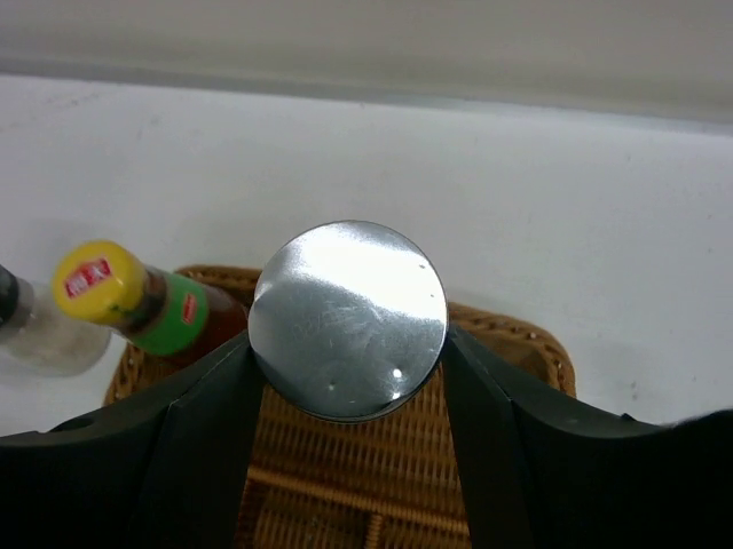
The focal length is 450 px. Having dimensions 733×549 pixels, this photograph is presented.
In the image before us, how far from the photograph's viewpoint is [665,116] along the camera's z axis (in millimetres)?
418

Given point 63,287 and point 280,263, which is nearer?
point 280,263

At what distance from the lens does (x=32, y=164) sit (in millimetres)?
450

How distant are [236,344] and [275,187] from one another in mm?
313

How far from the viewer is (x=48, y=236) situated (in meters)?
0.416

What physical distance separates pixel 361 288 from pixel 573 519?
0.081 meters

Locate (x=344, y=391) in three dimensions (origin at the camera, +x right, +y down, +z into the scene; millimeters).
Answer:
(-7, 31, 125)

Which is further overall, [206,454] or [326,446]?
[326,446]

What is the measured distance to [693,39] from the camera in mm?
353

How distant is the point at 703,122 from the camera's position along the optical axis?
41.2cm

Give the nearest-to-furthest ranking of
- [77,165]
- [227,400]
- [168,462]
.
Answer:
1. [168,462]
2. [227,400]
3. [77,165]

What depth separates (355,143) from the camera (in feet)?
1.403

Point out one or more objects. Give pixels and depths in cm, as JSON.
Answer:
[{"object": "silver-lidded jar", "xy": [346, 321], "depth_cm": 12.8}]

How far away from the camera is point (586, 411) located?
0.256 feet

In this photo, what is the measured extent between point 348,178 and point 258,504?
27.5cm

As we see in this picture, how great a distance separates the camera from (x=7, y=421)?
0.354m

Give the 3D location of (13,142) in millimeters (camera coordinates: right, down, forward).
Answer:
(-370, -142, 463)

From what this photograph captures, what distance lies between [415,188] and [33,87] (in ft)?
1.442
